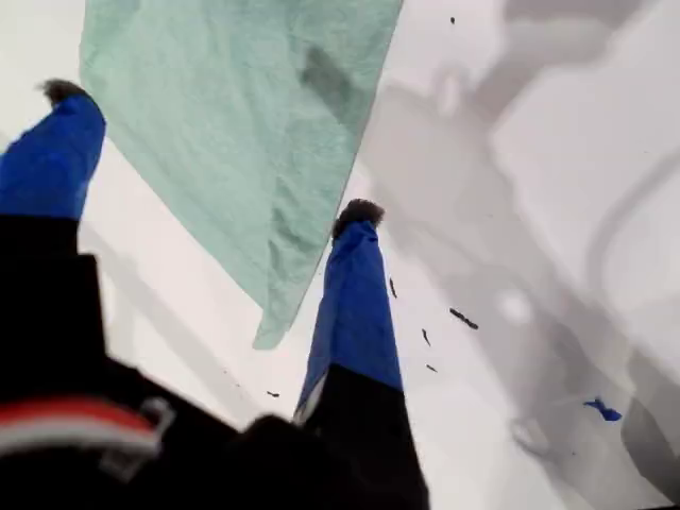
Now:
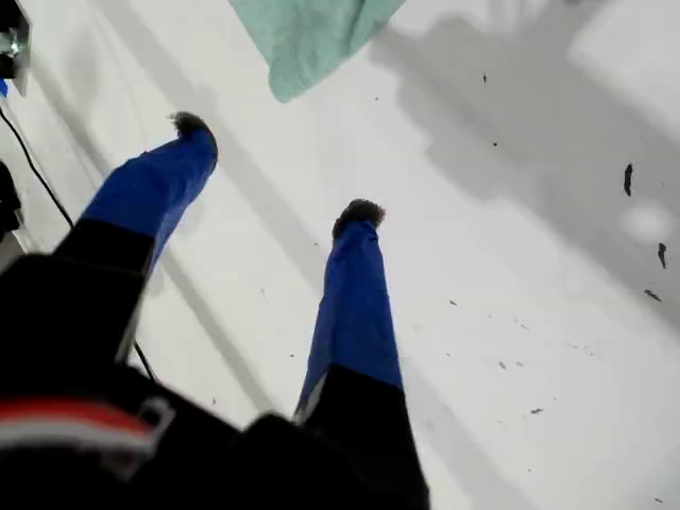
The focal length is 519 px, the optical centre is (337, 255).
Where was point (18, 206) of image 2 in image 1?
out of view
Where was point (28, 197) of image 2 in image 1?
out of view
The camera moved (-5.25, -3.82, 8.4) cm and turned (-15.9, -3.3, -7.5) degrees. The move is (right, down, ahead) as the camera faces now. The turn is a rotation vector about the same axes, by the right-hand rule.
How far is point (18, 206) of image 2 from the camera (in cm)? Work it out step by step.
In image 1: out of view, so can't triangulate
Estimated depth ≈ 69.2 cm
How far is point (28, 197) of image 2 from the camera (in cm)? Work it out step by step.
In image 1: out of view, so can't triangulate
Estimated depth ≈ 64.8 cm
